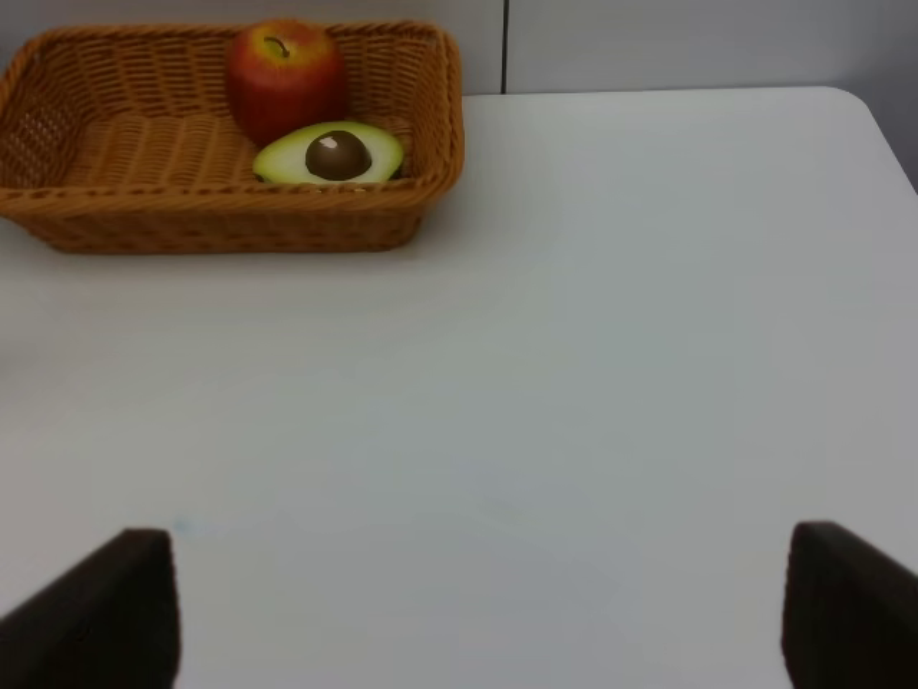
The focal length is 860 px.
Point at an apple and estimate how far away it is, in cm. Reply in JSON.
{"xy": [284, 65], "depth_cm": 54.0}
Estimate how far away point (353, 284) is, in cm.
53.5
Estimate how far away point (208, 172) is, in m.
0.582
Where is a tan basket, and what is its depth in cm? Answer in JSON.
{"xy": [125, 157], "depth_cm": 59.5}
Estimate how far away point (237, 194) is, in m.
0.484
